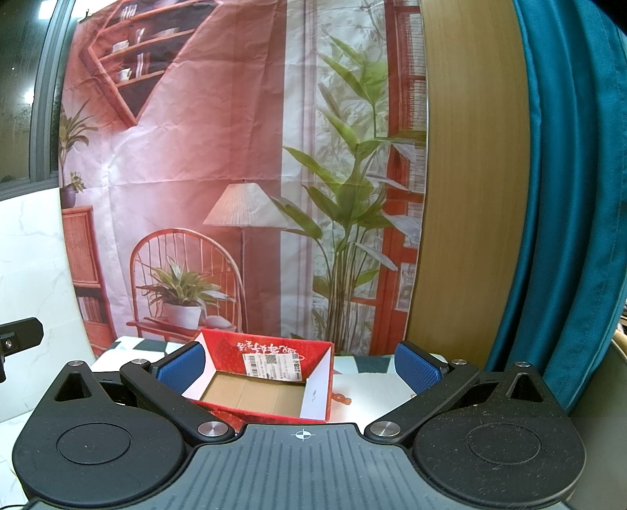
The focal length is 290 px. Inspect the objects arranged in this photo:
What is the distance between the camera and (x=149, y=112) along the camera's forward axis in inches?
27.44

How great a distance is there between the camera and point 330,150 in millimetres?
720

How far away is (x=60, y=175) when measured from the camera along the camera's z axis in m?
0.77

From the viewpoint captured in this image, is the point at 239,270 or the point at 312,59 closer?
the point at 312,59

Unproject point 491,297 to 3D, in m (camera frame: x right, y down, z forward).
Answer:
(0.586, 0.072, 0.768)

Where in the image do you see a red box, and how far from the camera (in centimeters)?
(270, 351), 63.8 centimeters

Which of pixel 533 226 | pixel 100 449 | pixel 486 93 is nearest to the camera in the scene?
pixel 100 449

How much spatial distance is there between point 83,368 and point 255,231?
2.474 ft

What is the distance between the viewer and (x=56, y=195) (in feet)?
2.75

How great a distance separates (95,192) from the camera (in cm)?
78.8

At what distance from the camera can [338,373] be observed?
2.352 ft

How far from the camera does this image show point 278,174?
0.75 meters

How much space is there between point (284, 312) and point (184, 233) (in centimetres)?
38.7

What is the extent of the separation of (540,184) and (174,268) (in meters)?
1.03

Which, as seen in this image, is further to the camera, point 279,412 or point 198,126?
point 198,126

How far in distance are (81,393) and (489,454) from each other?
0.11 metres

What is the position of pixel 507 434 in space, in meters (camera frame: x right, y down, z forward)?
(0.045, 0.035, 0.045)

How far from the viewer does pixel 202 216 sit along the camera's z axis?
2.634ft
